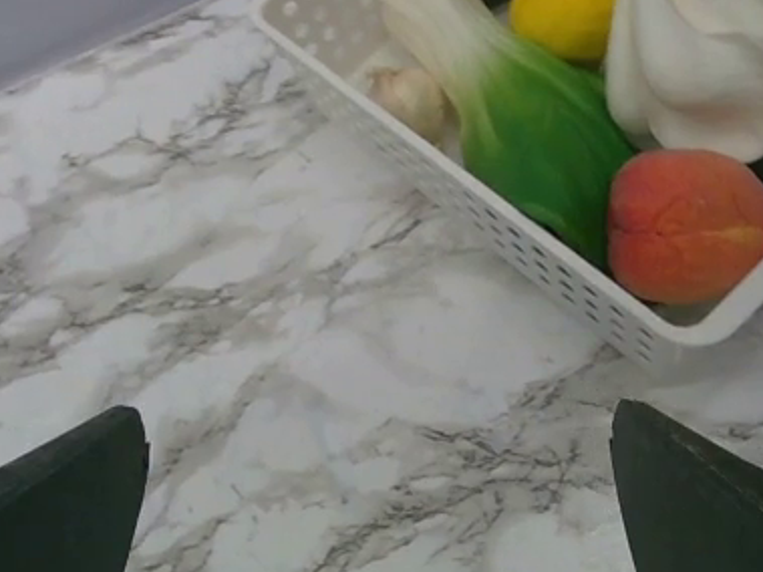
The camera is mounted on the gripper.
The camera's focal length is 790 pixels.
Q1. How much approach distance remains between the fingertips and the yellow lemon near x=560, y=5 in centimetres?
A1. 28.9 cm from the fingertips.

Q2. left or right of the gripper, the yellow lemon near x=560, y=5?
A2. Right, I think.

